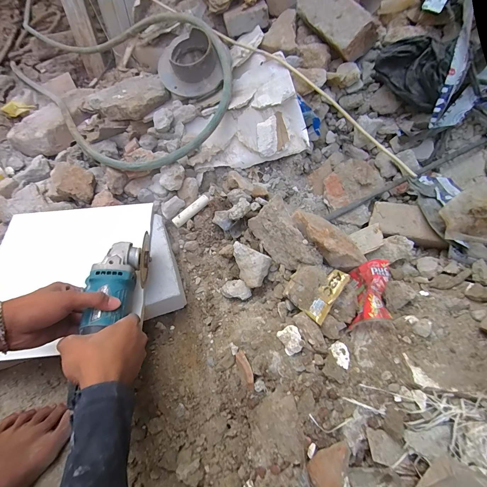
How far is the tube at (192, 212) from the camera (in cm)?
59.7
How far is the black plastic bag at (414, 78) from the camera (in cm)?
55.4
